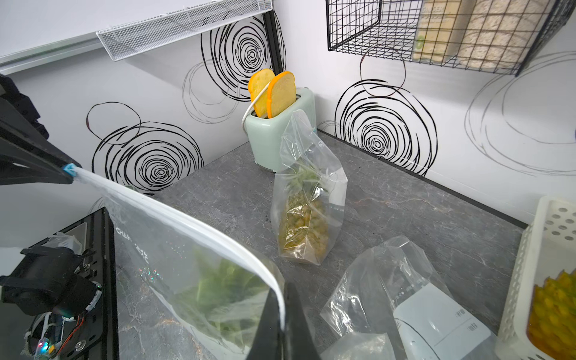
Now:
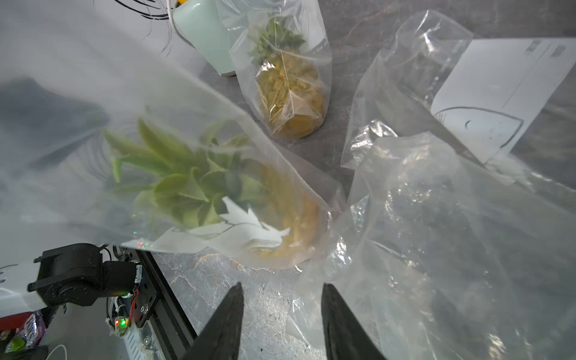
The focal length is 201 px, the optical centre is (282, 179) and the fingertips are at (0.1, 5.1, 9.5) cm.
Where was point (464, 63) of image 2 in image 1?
[421, 295]
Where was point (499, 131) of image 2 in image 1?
out of view
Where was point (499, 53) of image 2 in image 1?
[441, 304]
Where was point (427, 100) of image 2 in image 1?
[393, 303]
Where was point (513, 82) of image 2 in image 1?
[444, 331]
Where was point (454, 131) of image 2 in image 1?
[403, 341]
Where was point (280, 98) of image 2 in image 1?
[298, 237]
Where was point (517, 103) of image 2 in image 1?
[443, 349]
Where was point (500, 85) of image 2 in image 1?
[436, 328]
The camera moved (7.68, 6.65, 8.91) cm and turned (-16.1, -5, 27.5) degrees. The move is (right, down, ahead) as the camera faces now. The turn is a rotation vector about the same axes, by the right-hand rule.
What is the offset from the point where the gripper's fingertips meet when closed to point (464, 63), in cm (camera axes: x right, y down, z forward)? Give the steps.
Match in image 1: (421, 295)
Lens distortion: small, but non-square pixels can throw off triangulation
Depth by eye ≈ 19.5 cm
Right of the camera ≈ 17.8 cm
Down from the camera ≈ -10.5 cm
From the fingertips = (right, down, depth) - fingertips = (17.8, -10.5, 19.5) - (0.1, 5.1, 9.5) = (17.7, -15.6, 10.0) cm
Is that point where the fingertips would close? no
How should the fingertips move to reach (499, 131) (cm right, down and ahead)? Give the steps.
Match in image 1: out of view, so can't triangulate
Depth by eye ≈ 16.9 cm
Right of the camera ≈ 18.4 cm
Down from the camera ≈ -3.7 cm
From the fingertips = (right, down, depth) - fingertips = (18.4, -3.7, 16.9) - (0.1, 5.1, 9.5) = (18.3, -8.8, 7.4) cm
Is that point where the fingertips would close? no
